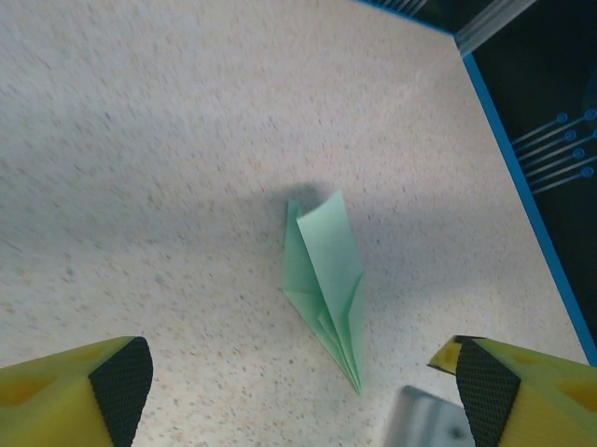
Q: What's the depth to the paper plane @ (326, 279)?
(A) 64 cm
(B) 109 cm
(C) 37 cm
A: C
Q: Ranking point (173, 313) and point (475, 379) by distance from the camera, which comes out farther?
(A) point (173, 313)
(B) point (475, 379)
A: A
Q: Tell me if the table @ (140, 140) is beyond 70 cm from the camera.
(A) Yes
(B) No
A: B
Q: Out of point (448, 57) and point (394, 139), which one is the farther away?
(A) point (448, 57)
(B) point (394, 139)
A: A
